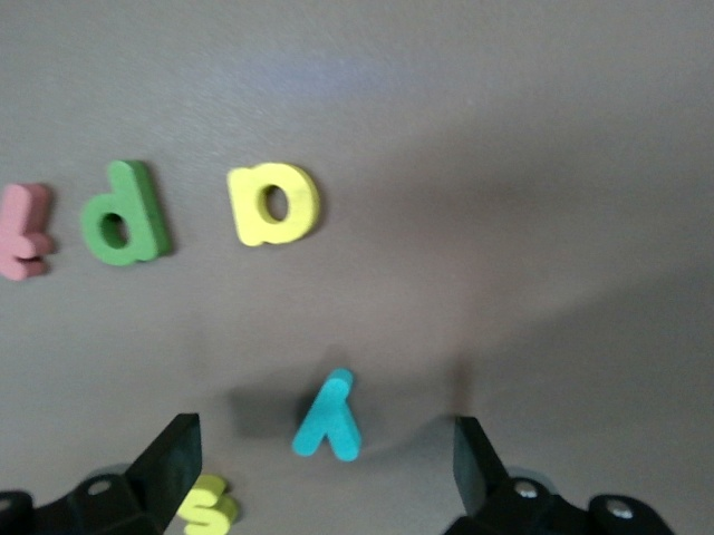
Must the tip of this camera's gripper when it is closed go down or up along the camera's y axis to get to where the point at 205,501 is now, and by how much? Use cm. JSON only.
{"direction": "down", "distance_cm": 2.9}

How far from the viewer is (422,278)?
13.9cm

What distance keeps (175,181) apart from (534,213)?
0.114 m

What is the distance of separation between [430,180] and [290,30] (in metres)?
0.060

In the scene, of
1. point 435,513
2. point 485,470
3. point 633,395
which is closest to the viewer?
point 485,470

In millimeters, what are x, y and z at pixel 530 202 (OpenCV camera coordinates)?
(51, -20, 129)

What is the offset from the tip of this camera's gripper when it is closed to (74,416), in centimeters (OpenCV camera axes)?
(-10.3, -0.1, 0.7)

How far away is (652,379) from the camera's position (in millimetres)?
139

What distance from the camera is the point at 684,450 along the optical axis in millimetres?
144

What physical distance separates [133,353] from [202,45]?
0.110 m

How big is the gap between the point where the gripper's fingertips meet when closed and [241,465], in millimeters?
39

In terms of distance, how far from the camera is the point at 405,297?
14.2cm

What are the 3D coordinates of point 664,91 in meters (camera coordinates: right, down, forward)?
(0.084, -0.049, 0.118)

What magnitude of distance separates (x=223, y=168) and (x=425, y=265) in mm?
72

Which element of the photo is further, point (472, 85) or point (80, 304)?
point (80, 304)

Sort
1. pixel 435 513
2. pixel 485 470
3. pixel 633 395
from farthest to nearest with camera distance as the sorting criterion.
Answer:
pixel 435 513 → pixel 633 395 → pixel 485 470

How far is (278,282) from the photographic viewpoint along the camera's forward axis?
0.145 metres

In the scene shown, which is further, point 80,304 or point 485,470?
point 80,304

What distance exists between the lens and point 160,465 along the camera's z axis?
117 millimetres

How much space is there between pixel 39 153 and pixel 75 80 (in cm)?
2.8

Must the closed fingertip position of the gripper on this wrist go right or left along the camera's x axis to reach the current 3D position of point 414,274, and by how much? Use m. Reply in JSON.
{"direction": "right", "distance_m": 0.028}

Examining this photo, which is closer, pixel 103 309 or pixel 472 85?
pixel 472 85

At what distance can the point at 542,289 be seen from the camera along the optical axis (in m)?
0.136

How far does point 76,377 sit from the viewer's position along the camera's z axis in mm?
165

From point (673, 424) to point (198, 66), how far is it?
0.191 meters

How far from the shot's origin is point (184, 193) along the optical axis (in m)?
0.141

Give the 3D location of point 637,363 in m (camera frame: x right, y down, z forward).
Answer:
(0.090, 0.031, 0.138)
